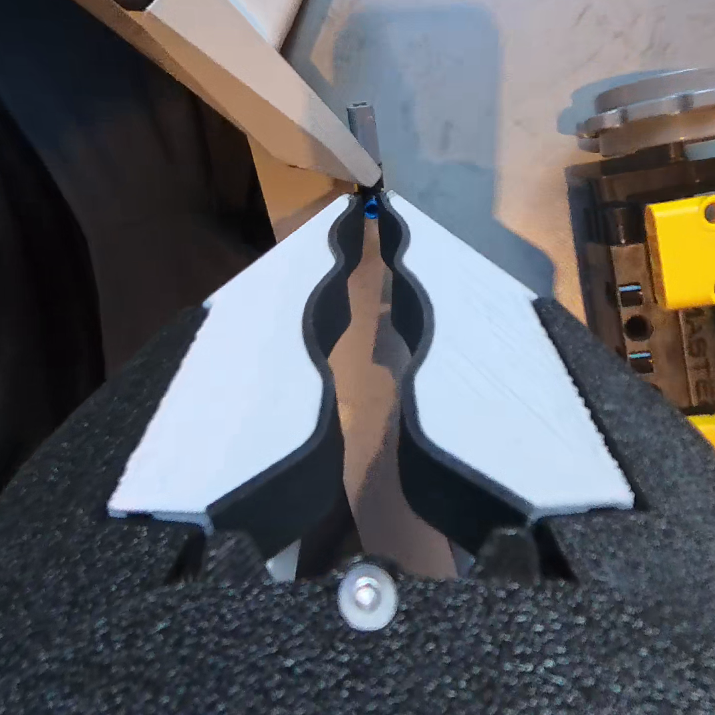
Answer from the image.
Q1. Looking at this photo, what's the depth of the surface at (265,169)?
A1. 16.0 cm.

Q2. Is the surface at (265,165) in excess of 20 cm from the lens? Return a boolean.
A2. False

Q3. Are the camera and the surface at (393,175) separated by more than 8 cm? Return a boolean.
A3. True

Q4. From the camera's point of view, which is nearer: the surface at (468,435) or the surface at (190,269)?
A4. The surface at (468,435).

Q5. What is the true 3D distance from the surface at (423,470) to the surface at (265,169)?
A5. 11.8 cm.

